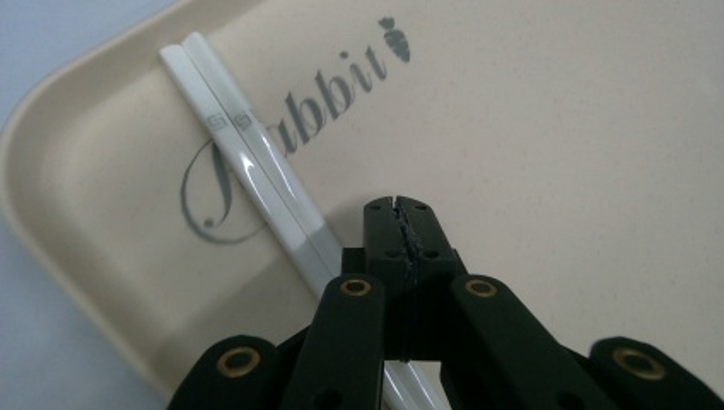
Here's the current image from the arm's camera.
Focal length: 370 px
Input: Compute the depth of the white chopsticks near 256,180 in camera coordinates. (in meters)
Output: It's roughly 0.113 m from the lens.
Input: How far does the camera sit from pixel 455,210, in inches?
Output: That's 4.7 in.
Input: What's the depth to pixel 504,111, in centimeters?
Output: It's about 13.5 cm away.
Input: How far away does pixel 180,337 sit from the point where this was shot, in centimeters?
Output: 9.6 cm from the camera.
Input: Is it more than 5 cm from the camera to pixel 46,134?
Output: yes
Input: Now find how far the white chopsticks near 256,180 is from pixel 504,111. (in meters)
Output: approx 0.091 m
